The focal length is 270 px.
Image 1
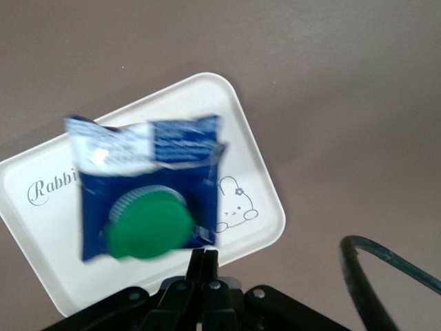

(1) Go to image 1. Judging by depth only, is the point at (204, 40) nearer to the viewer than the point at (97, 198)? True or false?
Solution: False
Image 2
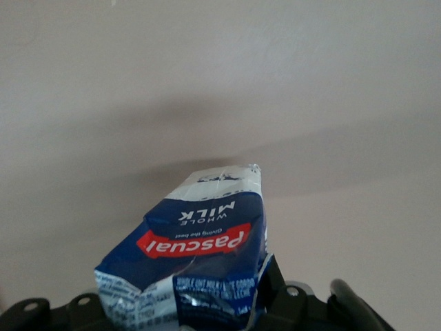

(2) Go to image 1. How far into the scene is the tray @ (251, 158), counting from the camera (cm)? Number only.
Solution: 31.7
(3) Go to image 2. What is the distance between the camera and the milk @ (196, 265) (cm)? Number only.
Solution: 10.6
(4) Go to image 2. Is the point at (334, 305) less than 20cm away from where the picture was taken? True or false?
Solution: True
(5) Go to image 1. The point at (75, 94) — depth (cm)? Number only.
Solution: 30.1
